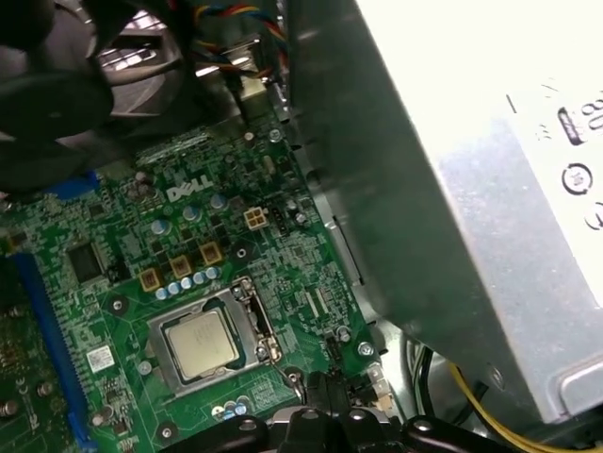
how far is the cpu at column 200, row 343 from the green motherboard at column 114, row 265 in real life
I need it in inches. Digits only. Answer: 2.6
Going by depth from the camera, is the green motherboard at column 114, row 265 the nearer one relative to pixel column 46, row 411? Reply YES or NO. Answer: NO.
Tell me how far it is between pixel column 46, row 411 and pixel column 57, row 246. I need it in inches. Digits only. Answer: 3.4
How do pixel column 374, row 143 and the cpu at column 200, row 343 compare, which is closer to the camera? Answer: pixel column 374, row 143
